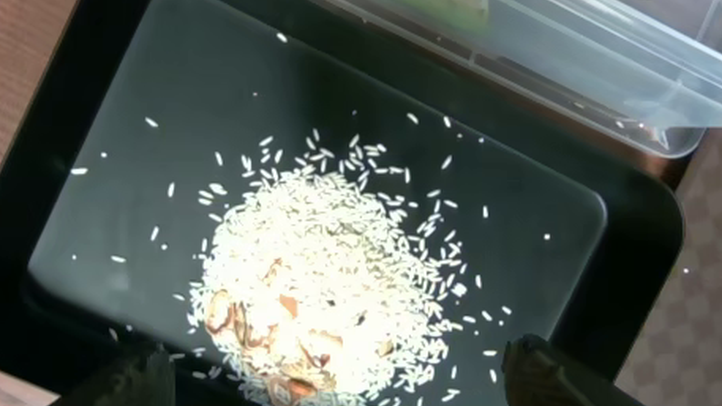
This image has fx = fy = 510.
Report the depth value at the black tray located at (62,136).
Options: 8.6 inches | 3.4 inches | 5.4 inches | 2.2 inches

8.6 inches

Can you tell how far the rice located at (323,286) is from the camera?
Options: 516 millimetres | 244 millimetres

244 millimetres

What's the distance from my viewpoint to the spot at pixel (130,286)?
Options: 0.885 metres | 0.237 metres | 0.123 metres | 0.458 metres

0.237 metres

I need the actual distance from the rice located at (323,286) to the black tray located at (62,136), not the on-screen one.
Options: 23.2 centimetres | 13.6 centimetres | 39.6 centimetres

13.6 centimetres

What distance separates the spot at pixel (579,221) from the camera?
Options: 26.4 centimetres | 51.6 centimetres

26.4 centimetres

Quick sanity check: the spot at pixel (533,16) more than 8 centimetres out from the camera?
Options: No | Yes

Yes

